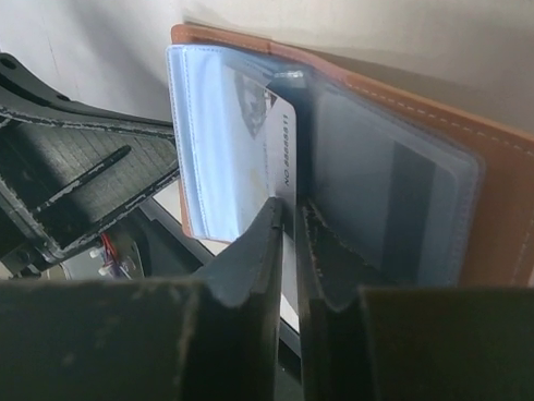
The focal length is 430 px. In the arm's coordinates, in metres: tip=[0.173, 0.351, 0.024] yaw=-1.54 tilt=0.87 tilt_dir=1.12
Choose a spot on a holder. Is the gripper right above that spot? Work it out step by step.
Holder: pixel (510, 178)
Spot straight below the gripper: (322, 176)
Gap right in the image ≈ 0.064 m
Gap up in the image ≈ 0.033 m
Image right, in the arm's axes = (cos(yaw), sin(yaw)) = (cos(-1.54), sin(-1.54)) = (0.031, -1.000)
Image up, in the arm's axes = (-sin(yaw), cos(yaw)) = (1.000, 0.031)
Move = gap right × image right + gap up × image up = 0.064 × (0.031, -1.000) + 0.033 × (1.000, 0.031) = (0.035, -0.063) m
Goal = tip + move = (0.173, 0.351) + (0.035, -0.063) = (0.208, 0.288) m
Distance to move = √(0.035² + (-0.063)²) = 0.072 m
Lined up (within 0.02 m)? 0.072 ≥ 0.02, so no
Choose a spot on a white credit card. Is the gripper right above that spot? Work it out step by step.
White credit card: pixel (286, 142)
Spot straight below the gripper: (322, 176)
Gap right in the image ≈ -0.003 m
Gap up in the image ≈ 0.019 m
Image right, in the arm's axes = (cos(yaw), sin(yaw)) = (cos(-1.54), sin(-1.54)) = (0.031, -1.000)
Image up, in the arm's axes = (-sin(yaw), cos(yaw)) = (1.000, 0.031)
Move = gap right × image right + gap up × image up = -0.003 × (0.031, -1.000) + 0.019 × (1.000, 0.031) = (0.019, 0.004) m
Goal = tip + move = (0.173, 0.351) + (0.019, 0.004) = (0.192, 0.355) m
Distance to move = √(0.019² + 0.004²) = 0.019 m
Lined up (within 0.02 m)? 0.019 < 0.02, so yes
